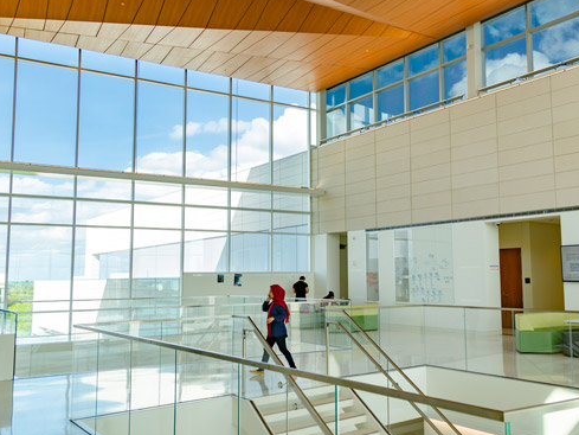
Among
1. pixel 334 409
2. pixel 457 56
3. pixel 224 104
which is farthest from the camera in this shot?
pixel 224 104

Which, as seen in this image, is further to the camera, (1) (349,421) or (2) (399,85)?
(2) (399,85)

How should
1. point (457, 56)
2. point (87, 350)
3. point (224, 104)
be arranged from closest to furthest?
point (87, 350) < point (457, 56) < point (224, 104)

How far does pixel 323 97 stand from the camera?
20239 mm

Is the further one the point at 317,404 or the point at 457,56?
the point at 457,56

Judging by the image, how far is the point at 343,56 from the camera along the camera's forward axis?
53.6ft

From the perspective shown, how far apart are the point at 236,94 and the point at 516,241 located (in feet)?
33.1

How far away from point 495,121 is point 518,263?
456cm

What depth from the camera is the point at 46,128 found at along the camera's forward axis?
15673 millimetres

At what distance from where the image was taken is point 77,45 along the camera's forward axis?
48.9ft

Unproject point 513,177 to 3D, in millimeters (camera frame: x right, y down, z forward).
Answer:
(5345, -962, 13524)

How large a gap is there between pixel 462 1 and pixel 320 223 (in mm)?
9030

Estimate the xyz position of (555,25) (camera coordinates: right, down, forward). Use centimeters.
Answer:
(608, -438, 1298)

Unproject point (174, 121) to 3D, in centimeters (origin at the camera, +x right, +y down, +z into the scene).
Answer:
(-369, -308, 1784)

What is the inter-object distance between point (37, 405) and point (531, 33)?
1295 centimetres

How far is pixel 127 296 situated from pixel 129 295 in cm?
8

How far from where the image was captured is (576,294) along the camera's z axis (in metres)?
12.3

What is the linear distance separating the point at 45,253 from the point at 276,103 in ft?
30.6

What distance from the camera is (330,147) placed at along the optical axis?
19.4 m

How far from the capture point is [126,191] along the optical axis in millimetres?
16775

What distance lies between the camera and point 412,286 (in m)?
16.1

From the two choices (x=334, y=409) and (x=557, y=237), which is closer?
(x=334, y=409)

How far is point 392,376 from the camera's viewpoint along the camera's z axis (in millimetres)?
9587
